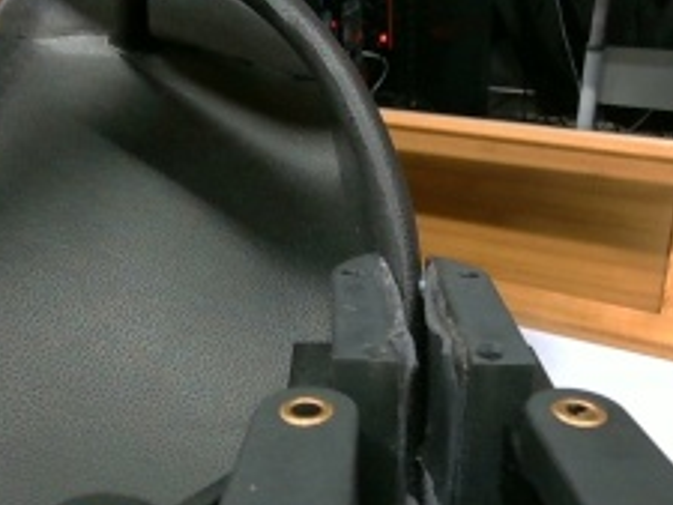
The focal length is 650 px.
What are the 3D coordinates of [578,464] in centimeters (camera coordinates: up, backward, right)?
(-2.1, -6.2, 2.4)

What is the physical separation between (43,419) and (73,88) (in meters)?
0.10

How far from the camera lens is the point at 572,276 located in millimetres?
329

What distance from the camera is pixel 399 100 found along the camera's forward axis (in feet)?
6.76

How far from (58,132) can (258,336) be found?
8.6cm

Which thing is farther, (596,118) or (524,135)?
(596,118)

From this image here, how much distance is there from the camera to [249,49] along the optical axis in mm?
184

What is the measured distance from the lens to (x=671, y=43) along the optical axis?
5.956 ft

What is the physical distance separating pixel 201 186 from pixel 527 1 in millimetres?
1951

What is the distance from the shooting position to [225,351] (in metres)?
0.14

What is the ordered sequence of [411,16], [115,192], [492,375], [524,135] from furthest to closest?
[411,16] → [524,135] → [115,192] → [492,375]

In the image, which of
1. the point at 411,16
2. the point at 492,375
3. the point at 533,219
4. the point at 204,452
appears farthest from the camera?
the point at 411,16

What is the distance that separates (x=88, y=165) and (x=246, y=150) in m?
0.04

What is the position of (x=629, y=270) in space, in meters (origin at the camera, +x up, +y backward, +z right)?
(-0.009, -0.330, 0.151)

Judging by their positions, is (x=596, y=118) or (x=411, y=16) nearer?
(x=596, y=118)

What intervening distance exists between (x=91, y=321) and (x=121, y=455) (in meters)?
0.04

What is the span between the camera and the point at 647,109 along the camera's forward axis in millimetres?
1581

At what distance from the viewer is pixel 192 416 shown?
0.13m

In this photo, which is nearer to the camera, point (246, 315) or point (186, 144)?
point (246, 315)

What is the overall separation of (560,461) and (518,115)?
217.6 centimetres

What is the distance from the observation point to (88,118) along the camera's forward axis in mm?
180

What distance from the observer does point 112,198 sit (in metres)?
0.17

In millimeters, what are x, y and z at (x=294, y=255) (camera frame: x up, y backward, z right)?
(-1, -158, -10)
